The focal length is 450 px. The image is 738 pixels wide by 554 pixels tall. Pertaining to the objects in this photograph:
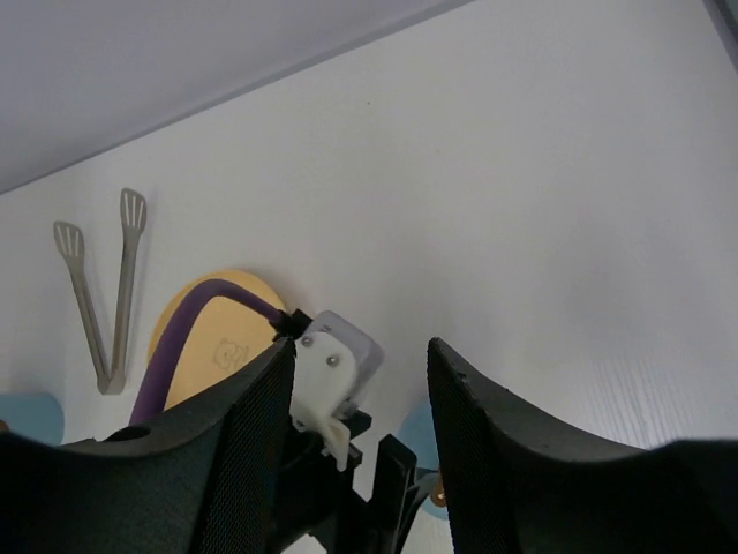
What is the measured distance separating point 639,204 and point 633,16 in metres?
0.207

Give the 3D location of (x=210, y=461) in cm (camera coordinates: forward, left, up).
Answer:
(6.8, 2.4, -2.7)

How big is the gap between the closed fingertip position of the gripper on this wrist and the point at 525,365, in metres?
0.304

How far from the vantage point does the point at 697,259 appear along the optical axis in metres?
0.382

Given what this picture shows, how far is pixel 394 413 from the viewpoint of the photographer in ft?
1.444

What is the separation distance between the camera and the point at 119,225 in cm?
64.5

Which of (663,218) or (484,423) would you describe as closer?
(484,423)

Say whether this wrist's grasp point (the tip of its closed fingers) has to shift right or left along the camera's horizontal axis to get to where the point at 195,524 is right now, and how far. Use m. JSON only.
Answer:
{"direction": "left", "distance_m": 0.021}

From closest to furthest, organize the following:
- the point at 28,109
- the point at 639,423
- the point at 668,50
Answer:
the point at 639,423
the point at 668,50
the point at 28,109

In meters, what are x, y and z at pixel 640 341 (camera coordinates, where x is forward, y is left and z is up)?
(0.382, -0.232, -0.051)

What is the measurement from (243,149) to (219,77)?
0.380 ft

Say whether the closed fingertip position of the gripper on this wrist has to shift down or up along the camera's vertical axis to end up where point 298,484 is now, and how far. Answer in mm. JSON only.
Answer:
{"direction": "down", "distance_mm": 90}

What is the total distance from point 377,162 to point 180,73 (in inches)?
12.22

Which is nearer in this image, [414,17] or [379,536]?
[379,536]

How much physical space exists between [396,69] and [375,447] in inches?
16.94

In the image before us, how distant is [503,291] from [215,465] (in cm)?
39.5

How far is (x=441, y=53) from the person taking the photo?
20.73 inches

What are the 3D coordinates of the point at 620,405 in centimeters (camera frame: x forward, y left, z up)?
(37.6, -21.1, -10.5)

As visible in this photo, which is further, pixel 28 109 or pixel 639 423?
pixel 28 109

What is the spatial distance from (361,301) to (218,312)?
7.06 inches

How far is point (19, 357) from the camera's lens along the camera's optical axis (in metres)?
0.651

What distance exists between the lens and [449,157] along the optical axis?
1.601ft

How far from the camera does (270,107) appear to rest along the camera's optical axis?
1.969 feet

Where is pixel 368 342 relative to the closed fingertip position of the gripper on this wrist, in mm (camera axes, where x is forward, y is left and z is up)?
(74, -3, -10)

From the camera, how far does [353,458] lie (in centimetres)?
24.1

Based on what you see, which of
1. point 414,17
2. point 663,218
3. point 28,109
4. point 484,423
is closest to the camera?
point 484,423

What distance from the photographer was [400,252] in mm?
480
